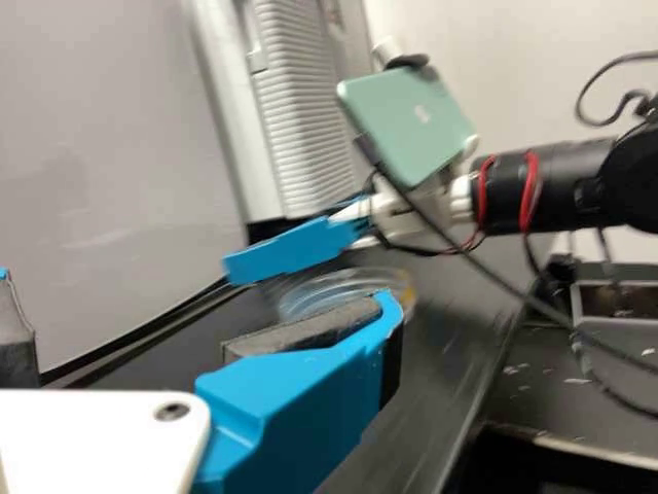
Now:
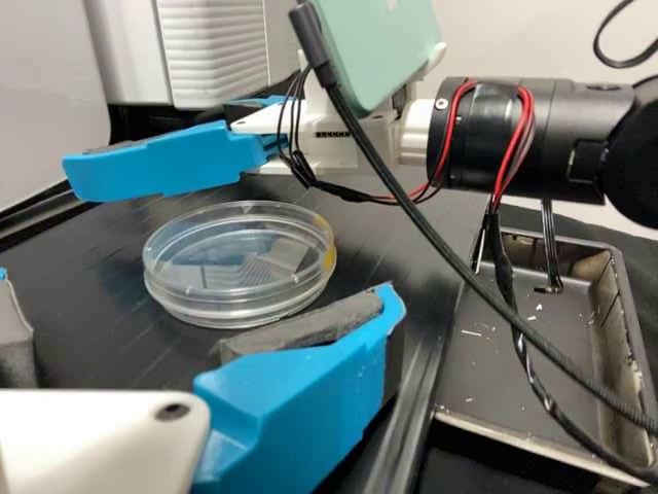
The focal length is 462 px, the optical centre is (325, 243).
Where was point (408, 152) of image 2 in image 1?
[457, 214]
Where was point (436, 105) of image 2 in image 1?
[470, 176]
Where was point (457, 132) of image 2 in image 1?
[488, 192]
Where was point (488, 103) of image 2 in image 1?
[506, 168]
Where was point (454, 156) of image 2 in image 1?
[491, 210]
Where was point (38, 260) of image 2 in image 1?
[210, 328]
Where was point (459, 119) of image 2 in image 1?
[487, 183]
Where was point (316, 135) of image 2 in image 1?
[389, 215]
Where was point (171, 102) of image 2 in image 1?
[284, 215]
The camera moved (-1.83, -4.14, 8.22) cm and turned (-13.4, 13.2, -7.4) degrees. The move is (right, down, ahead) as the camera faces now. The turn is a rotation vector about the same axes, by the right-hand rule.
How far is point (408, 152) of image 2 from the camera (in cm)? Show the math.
Same point in image 1: (457, 214)
Lens distortion: small
Without the rotation = (457, 214) rotated by (13.4, -13.2, 7.4) degrees = (359, 116)
Shift in x = 359 - 408 = -49 px
Pixels from centre = 359 - 325 = 34 px
Depth = (focal length · move right - pixels from centre · move ahead) / shift = (462 · (-1.83) - 34 · 8.22) / (-49) = (-845.46 - 279.48) / (-49) = -1124.94 / (-49) = 23.0 cm
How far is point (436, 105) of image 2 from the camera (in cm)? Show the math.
Same point in image 1: (470, 176)
Lens distortion: small
Without the rotation = (470, 176) rotated by (13.4, -13.2, 7.4) degrees = (378, 79)
Shift in x = 378 - 436 = -58 px
Pixels from centre = 378 - 325 = 53 px
Depth = (focal length · move right - pixels from centre · move ahead) / shift = (462 · (-1.83) - 53 · 8.22) / (-58) = (-845.46 - 435.66) / (-58) = -1281.12 / (-58) = 22.1 cm
